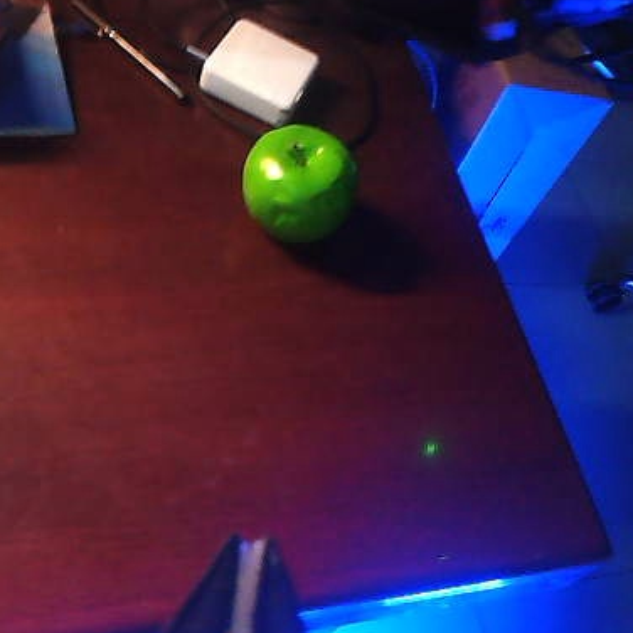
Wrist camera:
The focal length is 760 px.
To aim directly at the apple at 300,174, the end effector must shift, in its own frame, down.
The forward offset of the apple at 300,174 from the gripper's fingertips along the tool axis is 407 millimetres.
